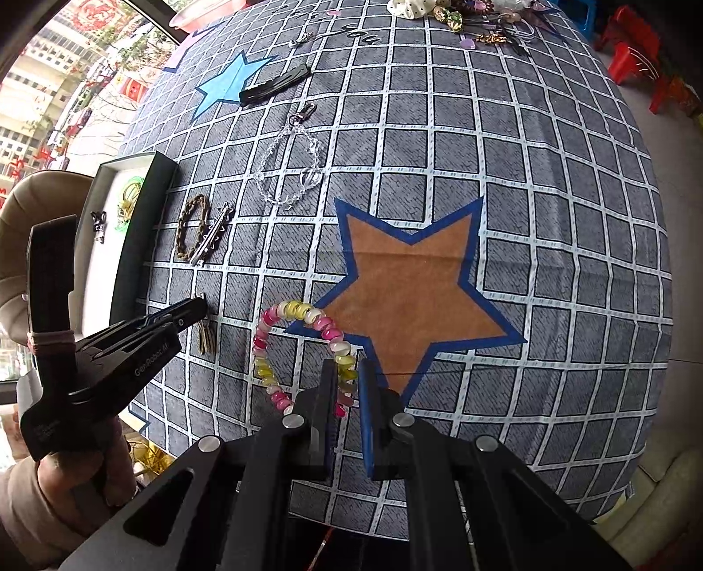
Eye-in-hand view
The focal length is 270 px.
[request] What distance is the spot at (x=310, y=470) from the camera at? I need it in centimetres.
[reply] 6.0
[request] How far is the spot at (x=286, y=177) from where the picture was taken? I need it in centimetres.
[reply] 21.1
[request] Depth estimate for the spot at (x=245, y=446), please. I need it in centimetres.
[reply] 6.4
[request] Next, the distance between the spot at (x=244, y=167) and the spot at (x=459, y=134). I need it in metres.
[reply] 0.190
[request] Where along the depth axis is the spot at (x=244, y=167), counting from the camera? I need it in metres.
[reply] 0.225
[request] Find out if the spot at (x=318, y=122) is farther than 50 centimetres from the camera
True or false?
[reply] false
